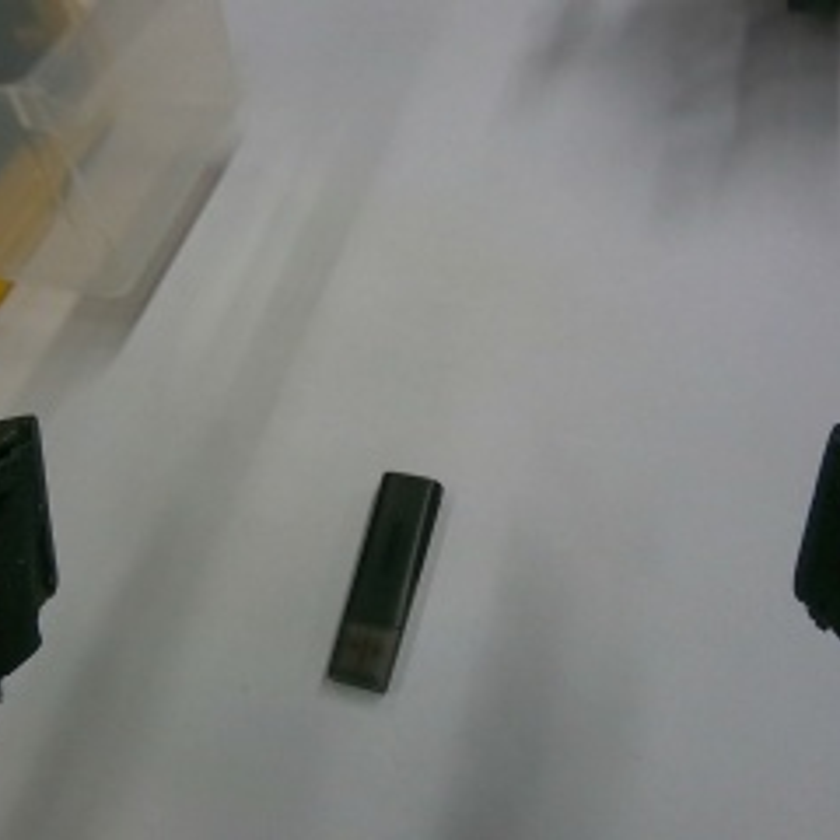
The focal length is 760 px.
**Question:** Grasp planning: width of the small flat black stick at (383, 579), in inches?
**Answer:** 0.6 in

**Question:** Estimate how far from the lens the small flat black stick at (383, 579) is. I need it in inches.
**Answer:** 8.2 in

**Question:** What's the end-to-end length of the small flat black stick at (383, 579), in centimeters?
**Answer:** 6.2 cm

